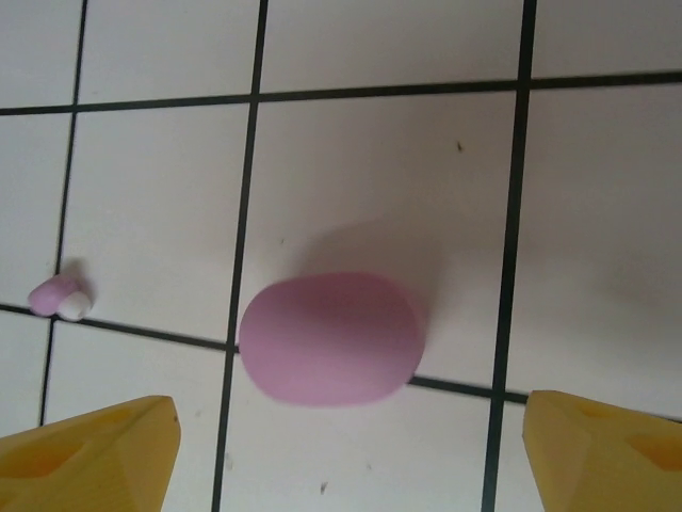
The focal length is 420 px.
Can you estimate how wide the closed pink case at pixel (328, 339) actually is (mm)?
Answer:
42
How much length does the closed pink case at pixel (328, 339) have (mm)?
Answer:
61
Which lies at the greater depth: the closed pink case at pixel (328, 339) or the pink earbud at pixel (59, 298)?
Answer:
pink earbud
